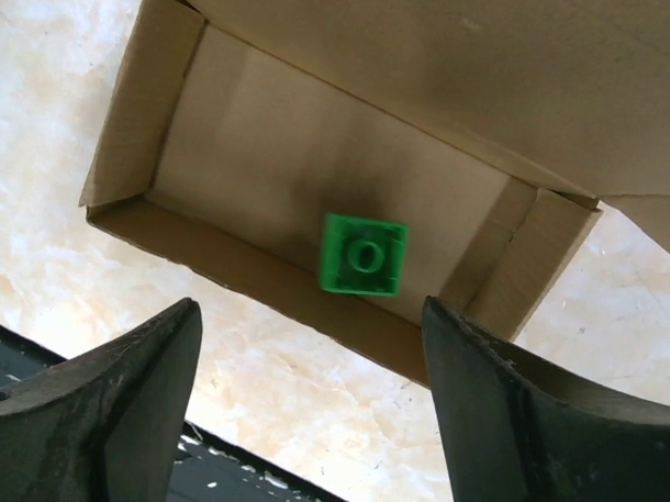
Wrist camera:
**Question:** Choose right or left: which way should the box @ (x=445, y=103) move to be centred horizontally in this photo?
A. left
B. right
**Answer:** A

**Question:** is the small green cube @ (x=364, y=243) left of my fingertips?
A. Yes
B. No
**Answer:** B

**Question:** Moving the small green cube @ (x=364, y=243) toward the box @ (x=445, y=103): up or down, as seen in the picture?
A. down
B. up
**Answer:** B

